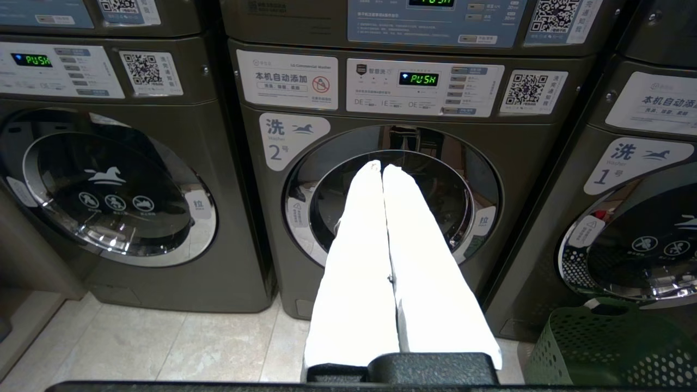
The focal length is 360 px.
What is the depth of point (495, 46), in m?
0.603
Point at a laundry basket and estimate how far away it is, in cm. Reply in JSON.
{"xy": [608, 344], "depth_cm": 112.6}
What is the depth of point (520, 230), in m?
0.968
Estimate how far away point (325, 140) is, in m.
0.759
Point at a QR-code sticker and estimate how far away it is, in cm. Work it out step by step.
Pixel: (533, 90)
Opposite edges: (505, 91), (559, 93)
Span in pixels = sqrt((559 - 505)**2 + (93 - 91)**2) = 54 px
Actual span ~ 10.4 cm
Distance = focal length * actual span / span in pixels = 360 * 10.4 / 54 = 69.3 cm
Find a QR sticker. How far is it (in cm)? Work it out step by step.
Pixel: (545, 20)
Opposite edges: (533, 15), (573, 16)
Span in pixels = sqrt((573 - 533)**2 + (16 - 15)**2) = 40 px
Actual span ~ 6.6 cm
Distance = focal length * actual span / span in pixels = 360 * 6.6 / 40 = 59.4 cm
